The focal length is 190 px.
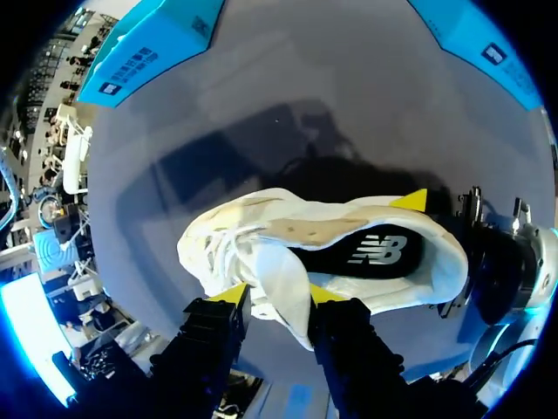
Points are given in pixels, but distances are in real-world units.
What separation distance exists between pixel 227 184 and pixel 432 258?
0.247 meters

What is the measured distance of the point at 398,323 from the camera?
0.191m

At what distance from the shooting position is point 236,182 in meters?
0.225

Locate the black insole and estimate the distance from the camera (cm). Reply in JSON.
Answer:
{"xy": [366, 255], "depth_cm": 15.9}

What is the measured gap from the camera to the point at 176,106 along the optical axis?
0.238 meters

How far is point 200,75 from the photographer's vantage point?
0.718 feet

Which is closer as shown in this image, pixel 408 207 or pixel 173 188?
pixel 408 207

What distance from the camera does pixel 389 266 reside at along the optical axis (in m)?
0.150

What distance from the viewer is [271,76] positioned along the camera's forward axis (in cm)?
19.3

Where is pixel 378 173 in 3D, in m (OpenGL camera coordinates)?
(0.113, 0.045, -0.180)

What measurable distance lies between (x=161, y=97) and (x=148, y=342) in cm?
153.8

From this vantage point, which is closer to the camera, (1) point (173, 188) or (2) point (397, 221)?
(2) point (397, 221)

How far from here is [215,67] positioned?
21.0 centimetres

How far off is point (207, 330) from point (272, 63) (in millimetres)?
286

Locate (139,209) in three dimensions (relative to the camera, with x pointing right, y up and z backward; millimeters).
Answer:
(-272, 8, -291)

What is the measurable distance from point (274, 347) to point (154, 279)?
0.273 m

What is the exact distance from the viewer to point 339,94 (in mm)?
177

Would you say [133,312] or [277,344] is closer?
[277,344]

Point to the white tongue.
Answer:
(279,283)
